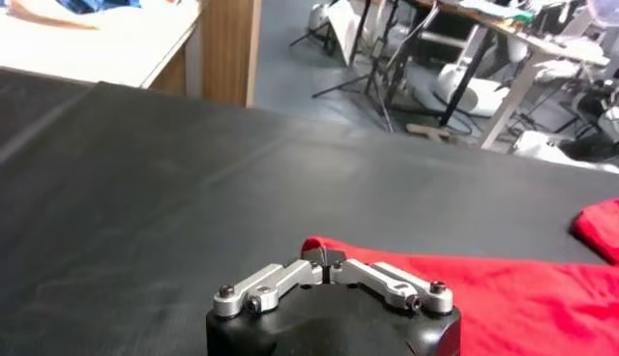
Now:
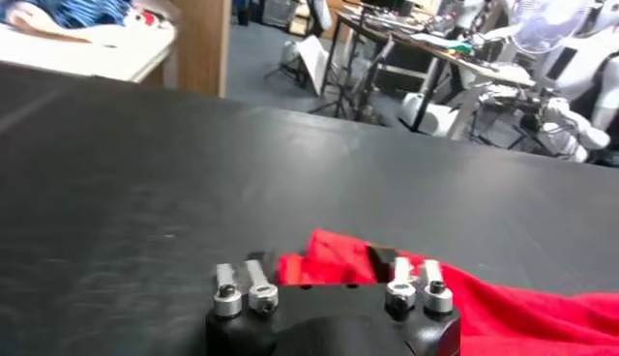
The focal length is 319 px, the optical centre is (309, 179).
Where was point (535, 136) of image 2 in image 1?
[594, 121]
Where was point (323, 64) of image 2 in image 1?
[353, 30]
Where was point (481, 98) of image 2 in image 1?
[535, 77]
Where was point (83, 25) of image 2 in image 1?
[92, 8]
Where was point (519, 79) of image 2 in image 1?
[589, 57]
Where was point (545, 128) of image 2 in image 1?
[611, 114]
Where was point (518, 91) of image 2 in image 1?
[580, 67]
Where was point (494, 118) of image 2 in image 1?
[540, 93]
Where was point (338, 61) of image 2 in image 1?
[370, 26]
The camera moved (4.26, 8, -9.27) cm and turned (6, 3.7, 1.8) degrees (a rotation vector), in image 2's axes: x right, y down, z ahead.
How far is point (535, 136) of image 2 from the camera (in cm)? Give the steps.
Match in image 1: (594, 121)
Lens distortion: small
With the camera's turn undone = (594, 121) rotated by (-6, -3.7, -1.8) degrees = (554, 149)
Parallax in x = 554 - 535 = 19 px
Pixels from centre = 554 - 309 = 245 px
Depth = (focal length * move right - pixels from centre * move ahead) / parallax = (319 * 4.26 - 245 * (-9.27)) / 19 = (1358.94 - (-2271.15)) / 19 = 3630.09 / 19 = 191.1 cm
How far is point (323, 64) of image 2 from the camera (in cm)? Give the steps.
Match in image 1: (353, 30)
Lens distortion: small
With the camera's turn undone = (353, 30) rotated by (-6, -3.7, -1.8) degrees = (327, 69)
Parallax in y = 69 - 64 = 5 px, too small to triangulate
Depth ≈ 325.5 cm
